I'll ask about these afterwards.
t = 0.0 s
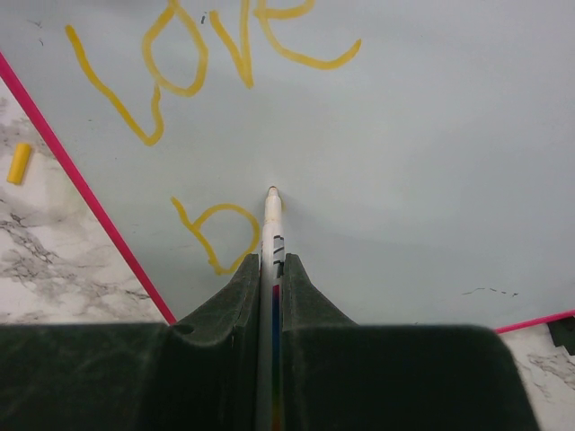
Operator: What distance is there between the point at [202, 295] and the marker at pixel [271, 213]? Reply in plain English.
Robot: roughly 88 mm
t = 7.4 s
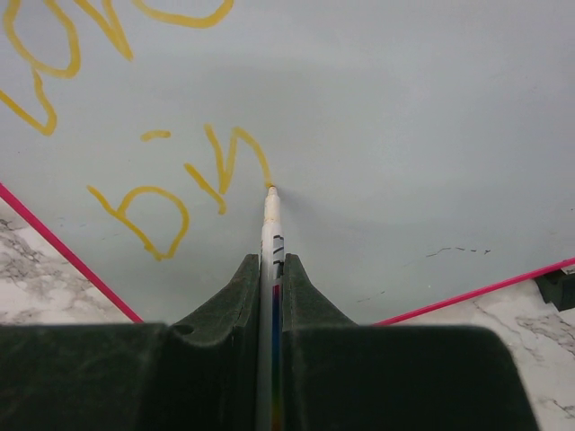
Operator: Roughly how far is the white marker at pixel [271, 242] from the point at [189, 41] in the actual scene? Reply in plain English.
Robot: They're about 91 mm apart.
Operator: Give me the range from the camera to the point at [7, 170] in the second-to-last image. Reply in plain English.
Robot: Its depth is about 363 mm.
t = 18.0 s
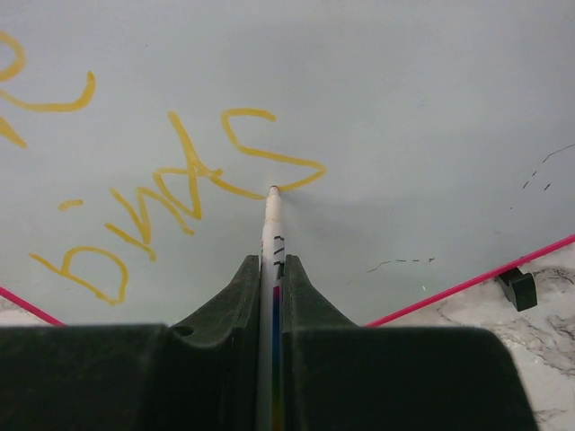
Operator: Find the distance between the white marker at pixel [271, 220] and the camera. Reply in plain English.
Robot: Around 163 mm.
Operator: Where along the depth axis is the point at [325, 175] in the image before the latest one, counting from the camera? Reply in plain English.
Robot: Maybe 187 mm.
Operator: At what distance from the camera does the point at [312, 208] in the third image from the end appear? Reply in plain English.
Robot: 196 mm or so.
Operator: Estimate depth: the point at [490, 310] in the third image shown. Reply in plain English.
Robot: It's roughly 252 mm from the lens.
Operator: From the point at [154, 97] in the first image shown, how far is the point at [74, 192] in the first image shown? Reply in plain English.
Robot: About 250 mm.
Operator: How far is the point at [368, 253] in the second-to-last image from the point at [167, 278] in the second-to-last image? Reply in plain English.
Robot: Looks like 126 mm.
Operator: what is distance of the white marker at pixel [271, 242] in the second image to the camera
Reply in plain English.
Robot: The depth is 149 mm.
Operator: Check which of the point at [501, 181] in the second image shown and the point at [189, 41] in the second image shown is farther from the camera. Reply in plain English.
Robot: The point at [501, 181] in the second image shown, by depth.
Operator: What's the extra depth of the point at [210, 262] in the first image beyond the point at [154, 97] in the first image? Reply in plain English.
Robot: The point at [210, 262] in the first image sits 52 mm further back.
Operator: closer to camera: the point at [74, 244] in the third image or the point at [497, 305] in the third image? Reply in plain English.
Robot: Pretty sure it's the point at [74, 244] in the third image.
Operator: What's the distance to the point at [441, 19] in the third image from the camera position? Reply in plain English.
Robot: Its depth is about 141 mm.
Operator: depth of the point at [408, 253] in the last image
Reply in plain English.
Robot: It's roughly 211 mm from the lens.
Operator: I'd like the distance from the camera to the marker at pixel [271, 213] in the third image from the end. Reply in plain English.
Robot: Approximately 165 mm.
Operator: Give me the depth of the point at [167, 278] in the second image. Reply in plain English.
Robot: 219 mm or so.
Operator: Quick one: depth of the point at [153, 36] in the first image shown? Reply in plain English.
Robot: Roughly 144 mm.
